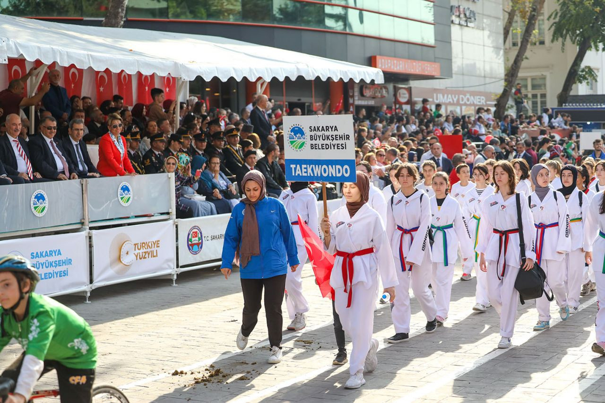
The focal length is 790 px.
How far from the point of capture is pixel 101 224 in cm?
1145

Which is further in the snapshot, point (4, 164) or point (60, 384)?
point (4, 164)

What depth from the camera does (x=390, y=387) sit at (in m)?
7.01

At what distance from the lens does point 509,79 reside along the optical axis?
3816 centimetres

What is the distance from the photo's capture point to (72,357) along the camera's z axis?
4.82 metres

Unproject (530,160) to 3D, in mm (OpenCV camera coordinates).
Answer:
(5987, -1079, 20781)

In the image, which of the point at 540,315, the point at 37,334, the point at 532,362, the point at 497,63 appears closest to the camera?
the point at 37,334

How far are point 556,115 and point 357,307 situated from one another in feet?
105

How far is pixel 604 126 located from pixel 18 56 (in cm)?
2812

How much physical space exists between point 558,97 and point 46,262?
41.4m

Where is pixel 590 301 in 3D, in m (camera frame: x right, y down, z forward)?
(4.06, 1.42, 11.19)

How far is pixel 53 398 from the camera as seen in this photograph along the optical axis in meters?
6.81

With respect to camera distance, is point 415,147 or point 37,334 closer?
point 37,334

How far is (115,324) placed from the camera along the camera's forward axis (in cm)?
994

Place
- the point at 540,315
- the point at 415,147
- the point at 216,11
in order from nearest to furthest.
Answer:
the point at 540,315 < the point at 415,147 < the point at 216,11

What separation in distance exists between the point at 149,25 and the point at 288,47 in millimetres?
5264

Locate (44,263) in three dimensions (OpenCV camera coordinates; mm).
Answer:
(-3415, 826, 10484)

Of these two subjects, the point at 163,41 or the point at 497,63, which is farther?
the point at 497,63

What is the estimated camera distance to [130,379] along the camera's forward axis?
24.4 feet

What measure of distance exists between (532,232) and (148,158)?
22.1 ft

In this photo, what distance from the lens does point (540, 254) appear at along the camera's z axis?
9922 mm

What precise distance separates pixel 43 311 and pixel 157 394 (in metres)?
2.65

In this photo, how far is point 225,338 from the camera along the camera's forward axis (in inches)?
358
